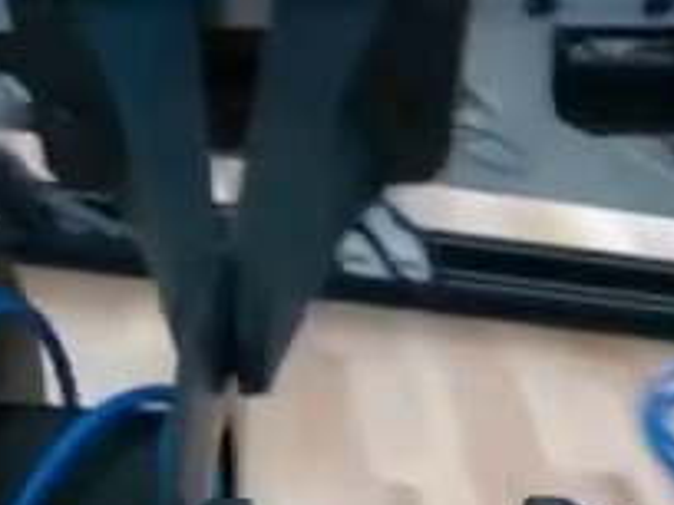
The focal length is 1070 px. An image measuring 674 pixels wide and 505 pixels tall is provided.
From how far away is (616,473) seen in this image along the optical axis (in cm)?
52.7

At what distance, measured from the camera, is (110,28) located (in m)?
0.158

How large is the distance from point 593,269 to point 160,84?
0.568 meters

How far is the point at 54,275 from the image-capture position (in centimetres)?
58.7

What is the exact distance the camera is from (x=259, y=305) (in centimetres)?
14.6

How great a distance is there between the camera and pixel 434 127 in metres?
0.186

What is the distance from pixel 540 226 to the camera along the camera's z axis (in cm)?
76.3

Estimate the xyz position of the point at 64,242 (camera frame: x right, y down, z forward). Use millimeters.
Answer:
(-154, -5, 596)

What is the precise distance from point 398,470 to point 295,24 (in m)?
0.366

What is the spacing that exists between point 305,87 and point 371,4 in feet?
0.055

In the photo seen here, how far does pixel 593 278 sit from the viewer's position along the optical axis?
0.681m

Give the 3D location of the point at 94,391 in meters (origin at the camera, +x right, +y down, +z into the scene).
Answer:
(-0.118, 0.067, 0.504)

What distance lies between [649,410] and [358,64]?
462 mm

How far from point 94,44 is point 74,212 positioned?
46.6cm

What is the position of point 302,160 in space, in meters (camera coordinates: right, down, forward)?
(-0.005, -0.013, 0.152)

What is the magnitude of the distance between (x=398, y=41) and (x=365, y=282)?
454 mm

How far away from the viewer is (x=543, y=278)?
0.666m

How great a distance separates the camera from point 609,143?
3300 mm
